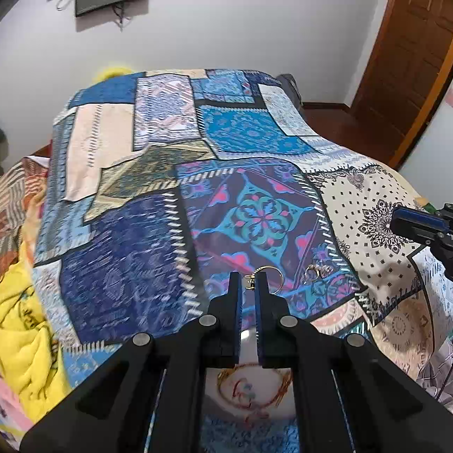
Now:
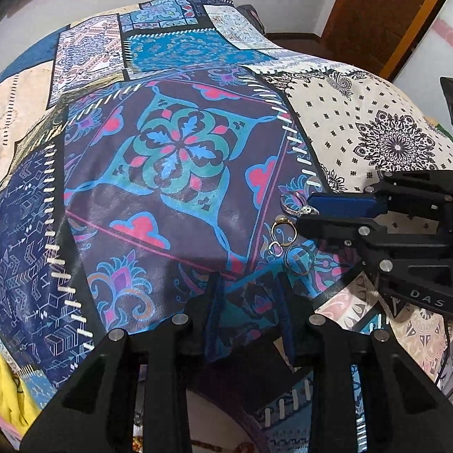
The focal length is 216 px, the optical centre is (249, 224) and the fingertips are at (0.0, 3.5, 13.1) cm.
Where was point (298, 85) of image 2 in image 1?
[328, 184]
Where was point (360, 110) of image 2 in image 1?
[367, 199]
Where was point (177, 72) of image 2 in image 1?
[254, 163]
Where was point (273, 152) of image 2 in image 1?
[310, 229]
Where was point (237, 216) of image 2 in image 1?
[290, 261]
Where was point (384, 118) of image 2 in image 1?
[382, 205]
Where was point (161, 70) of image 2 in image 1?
[237, 154]
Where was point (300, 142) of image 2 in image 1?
[325, 223]
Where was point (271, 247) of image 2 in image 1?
[305, 279]
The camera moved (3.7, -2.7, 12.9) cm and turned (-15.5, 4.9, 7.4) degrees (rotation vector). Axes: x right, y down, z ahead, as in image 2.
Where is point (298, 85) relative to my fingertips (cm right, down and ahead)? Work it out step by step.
Same point in image 1: (328, 184)
Lens distortion: too large to triangulate
Depth by eye ≈ 18.4 cm
Right of the camera ≈ 5.0 cm
Down from the camera ≈ -14.3 cm
Offset = (right, down, depth) − fingertips = (5.0, -14.3, 18.4) − (0.0, 3.5, 13.1) = (5.0, -17.8, 5.3) cm
Between the fingers? no
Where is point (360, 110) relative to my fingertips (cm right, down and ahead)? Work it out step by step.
Same point in image 1: (367, 199)
Lens distortion: too large to triangulate
Depth by eye ≈ 21.1 cm
Right of the camera ≈ 13.5 cm
Down from the camera ≈ -13.9 cm
Offset = (right, down, depth) − fingertips = (13.5, -13.9, 21.1) − (0.0, 3.5, 13.1) = (13.5, -17.4, 8.0) cm
Between the fingers? no
